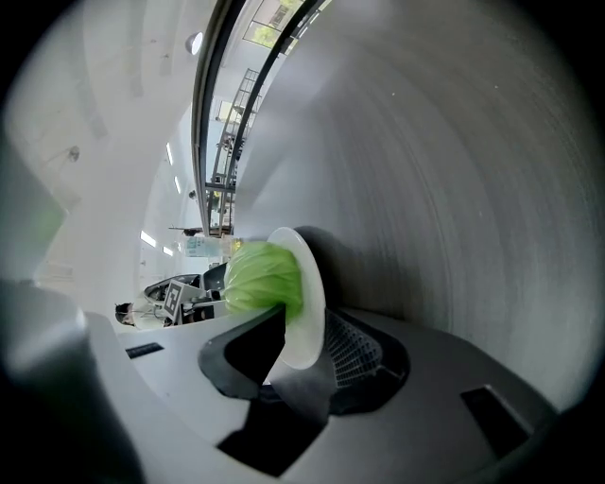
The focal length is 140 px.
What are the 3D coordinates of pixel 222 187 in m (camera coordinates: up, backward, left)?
(0.376, -0.920, 0.583)

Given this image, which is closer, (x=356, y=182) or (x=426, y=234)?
(x=426, y=234)

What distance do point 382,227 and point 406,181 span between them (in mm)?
23

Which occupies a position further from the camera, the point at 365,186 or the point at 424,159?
the point at 365,186

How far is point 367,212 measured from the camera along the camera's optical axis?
71 millimetres

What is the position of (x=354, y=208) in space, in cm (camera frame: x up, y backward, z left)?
(1.8, -7.9, -2.9)

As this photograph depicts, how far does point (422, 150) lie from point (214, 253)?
18.52 inches

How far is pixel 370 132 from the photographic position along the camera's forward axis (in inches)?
2.51

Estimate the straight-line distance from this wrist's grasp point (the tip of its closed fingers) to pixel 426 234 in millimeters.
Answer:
99

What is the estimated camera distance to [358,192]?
0.075 m

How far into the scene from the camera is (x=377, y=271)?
0.065 metres

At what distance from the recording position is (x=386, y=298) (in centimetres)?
5.9

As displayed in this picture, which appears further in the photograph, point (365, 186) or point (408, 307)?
point (365, 186)

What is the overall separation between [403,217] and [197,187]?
3.843 ft

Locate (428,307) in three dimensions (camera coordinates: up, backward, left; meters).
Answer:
(-0.026, -0.041, -0.048)

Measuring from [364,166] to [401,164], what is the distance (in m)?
0.022

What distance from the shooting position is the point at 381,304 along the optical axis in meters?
0.061

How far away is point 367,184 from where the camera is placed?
0.070 m

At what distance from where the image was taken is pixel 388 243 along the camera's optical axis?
60 millimetres

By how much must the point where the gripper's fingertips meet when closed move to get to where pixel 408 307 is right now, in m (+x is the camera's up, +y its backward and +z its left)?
(0.024, 0.058, -0.051)

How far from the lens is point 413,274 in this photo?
4.9cm

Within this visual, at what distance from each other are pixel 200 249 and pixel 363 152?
0.441m
